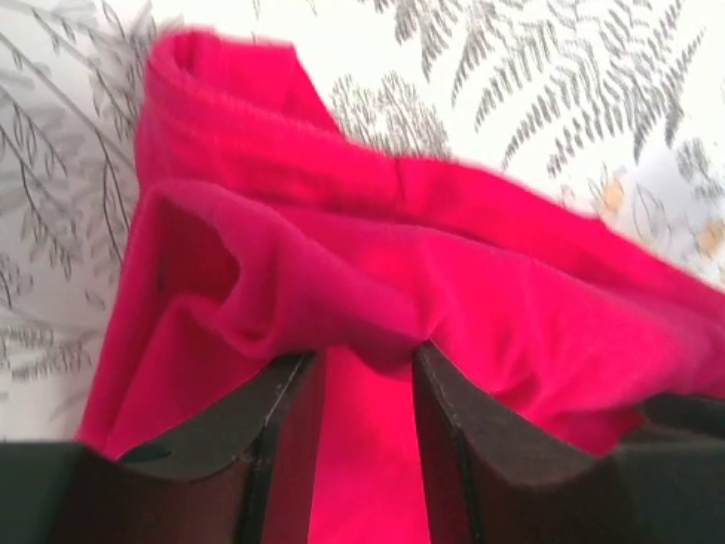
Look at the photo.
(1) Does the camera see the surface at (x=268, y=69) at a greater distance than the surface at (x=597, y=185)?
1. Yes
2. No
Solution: 2
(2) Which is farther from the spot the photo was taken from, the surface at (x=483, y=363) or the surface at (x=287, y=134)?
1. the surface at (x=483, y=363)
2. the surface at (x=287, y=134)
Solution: 1
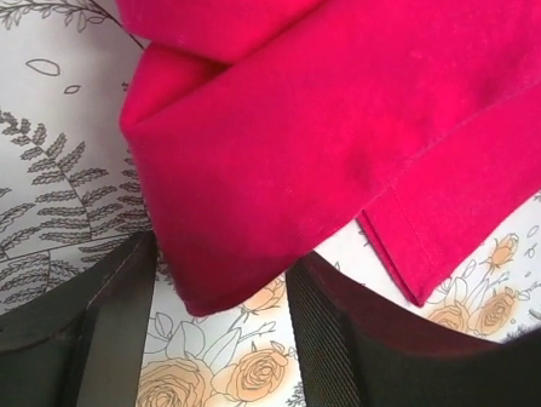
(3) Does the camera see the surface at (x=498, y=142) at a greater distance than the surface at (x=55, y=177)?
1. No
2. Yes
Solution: 2
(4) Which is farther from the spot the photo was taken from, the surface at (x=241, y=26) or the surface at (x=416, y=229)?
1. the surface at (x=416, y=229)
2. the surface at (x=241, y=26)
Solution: 1
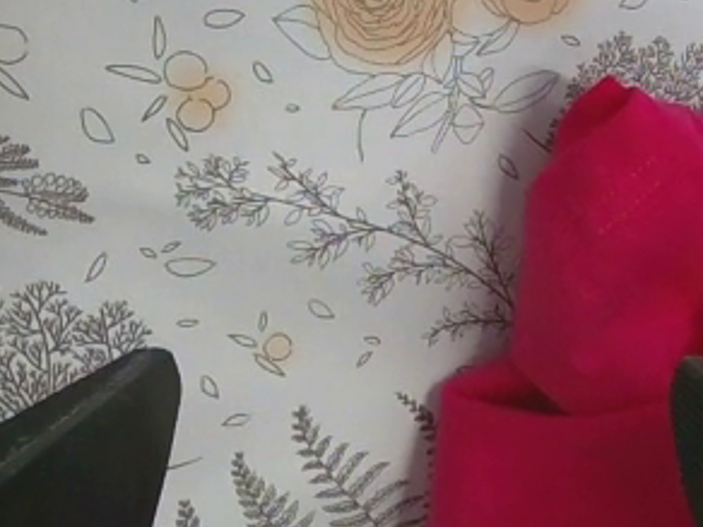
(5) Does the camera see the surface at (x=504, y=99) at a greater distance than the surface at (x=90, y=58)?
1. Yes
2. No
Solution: 1
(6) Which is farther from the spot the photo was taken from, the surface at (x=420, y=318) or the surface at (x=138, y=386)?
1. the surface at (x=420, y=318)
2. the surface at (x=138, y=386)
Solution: 1
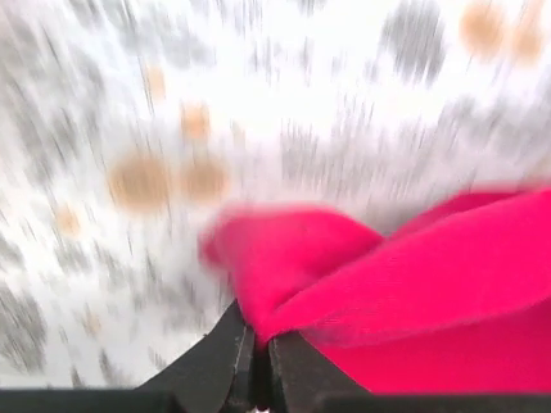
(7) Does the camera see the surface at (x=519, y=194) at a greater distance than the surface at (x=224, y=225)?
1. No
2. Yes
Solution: 2
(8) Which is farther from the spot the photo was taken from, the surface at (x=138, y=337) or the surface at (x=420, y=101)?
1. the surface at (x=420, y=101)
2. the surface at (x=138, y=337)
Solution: 1
